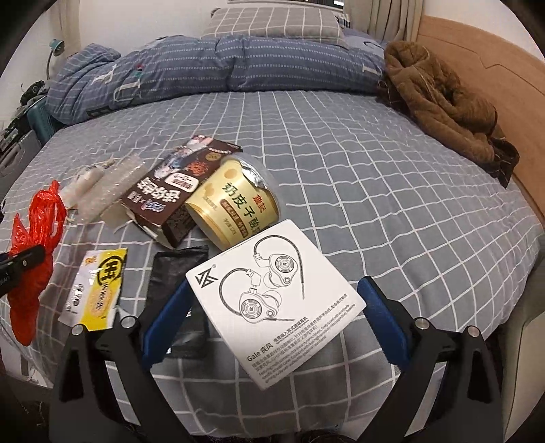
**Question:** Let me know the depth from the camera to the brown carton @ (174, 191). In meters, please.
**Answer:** Around 0.203 metres.

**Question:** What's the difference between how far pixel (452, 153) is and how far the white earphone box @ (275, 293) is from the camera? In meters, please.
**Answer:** It's 0.317 metres farther away.

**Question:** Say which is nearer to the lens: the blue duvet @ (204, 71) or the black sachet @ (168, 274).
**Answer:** Should be the black sachet.

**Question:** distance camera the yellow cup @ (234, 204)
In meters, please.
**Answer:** Depth: 0.174 metres.

